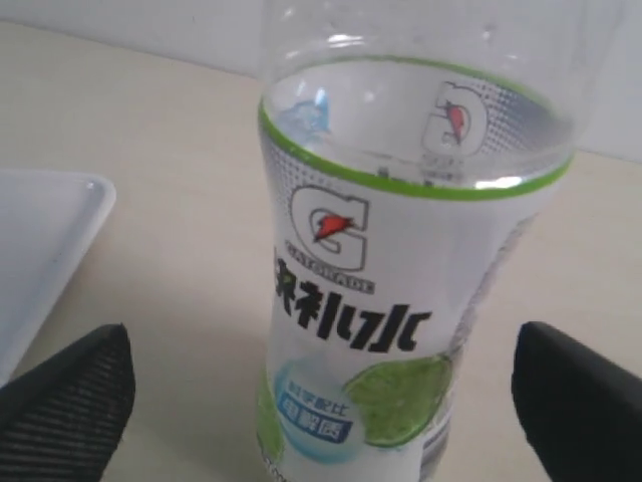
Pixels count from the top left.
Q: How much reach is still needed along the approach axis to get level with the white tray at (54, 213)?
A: 18.7 cm along the approach axis.
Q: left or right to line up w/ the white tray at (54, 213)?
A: Going by the photo, left.
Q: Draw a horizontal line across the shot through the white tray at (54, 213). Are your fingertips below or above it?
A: The fingertips appear below the white tray at (54, 213) in the shot.
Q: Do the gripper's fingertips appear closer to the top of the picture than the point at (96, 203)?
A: No.
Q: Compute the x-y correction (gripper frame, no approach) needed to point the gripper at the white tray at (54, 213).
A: You'd move 16.0 cm left and 2.8 cm down.
